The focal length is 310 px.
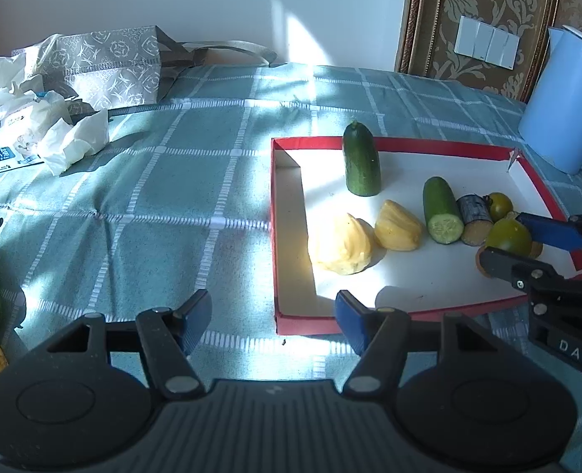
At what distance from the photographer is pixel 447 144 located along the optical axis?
0.308 meters

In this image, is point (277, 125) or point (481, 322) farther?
point (277, 125)

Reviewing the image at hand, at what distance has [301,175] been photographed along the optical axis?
0.305 m

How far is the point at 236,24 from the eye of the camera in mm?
567

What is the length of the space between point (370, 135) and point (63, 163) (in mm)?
332

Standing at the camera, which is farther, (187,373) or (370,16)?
(370,16)

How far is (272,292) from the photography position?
22.6 centimetres

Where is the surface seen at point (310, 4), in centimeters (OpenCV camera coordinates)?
(5.0, -49.1, 52.8)

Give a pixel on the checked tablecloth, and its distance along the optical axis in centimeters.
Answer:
(158, 188), 28.7 centimeters

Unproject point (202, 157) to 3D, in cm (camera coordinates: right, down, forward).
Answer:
(-9.6, -8.7, 32.4)

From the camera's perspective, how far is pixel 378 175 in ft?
0.895

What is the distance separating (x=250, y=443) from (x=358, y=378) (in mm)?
30

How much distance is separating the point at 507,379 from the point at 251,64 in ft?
1.877

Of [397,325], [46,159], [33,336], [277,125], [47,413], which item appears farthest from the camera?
[277,125]

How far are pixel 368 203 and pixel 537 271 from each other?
0.572 feet

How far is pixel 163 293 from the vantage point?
0.708ft

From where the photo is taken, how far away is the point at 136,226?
0.839 ft

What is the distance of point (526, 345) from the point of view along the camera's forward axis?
19.7cm

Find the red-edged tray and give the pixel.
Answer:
(284, 247)
